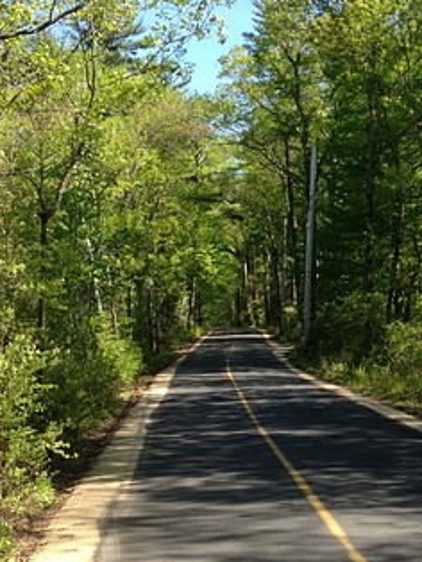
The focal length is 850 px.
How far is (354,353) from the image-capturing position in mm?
29135

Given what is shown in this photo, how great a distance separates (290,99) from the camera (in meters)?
39.6

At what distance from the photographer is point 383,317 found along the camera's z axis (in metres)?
29.2

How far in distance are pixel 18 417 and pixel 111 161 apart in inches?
440

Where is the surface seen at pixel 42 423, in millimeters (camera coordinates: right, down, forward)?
(-2475, 2074, 12687)

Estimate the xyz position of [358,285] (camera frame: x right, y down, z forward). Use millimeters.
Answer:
(6244, 175, 35853)

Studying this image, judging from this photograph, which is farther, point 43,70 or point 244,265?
point 244,265

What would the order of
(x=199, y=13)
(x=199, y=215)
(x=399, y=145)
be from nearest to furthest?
(x=199, y=13) < (x=399, y=145) < (x=199, y=215)

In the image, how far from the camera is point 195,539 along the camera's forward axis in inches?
303

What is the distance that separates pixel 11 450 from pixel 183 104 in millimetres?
27314

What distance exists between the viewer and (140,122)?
1061 inches

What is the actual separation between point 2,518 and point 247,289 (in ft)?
233

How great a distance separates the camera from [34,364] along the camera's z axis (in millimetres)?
8394

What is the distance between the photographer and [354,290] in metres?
35.4

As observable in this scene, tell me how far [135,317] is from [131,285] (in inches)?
317

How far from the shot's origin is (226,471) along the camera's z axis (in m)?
11.1

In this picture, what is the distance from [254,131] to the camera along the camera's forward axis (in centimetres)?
4447

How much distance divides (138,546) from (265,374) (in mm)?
19846

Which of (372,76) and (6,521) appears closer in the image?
(6,521)

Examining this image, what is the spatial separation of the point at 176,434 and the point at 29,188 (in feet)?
17.1

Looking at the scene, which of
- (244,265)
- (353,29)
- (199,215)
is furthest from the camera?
(244,265)

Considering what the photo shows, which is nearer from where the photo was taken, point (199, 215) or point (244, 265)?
point (199, 215)

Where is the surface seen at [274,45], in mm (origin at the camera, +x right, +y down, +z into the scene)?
(2881, -10680, 37962)
